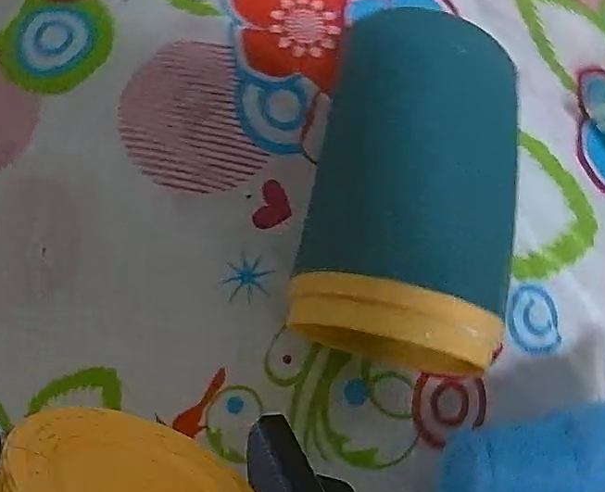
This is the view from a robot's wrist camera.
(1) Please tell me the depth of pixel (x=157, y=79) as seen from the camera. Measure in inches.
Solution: About 8.3 inches from the camera.
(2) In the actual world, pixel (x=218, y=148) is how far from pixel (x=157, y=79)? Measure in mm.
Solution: Around 38 millimetres.
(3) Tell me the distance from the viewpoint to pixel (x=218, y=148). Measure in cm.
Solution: It's about 20.7 centimetres away.
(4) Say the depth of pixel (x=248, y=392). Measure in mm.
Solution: Approximately 188 millimetres.
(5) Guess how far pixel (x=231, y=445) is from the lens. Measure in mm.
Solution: 184 millimetres from the camera.
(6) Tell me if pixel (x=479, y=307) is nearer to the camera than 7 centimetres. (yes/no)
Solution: No.
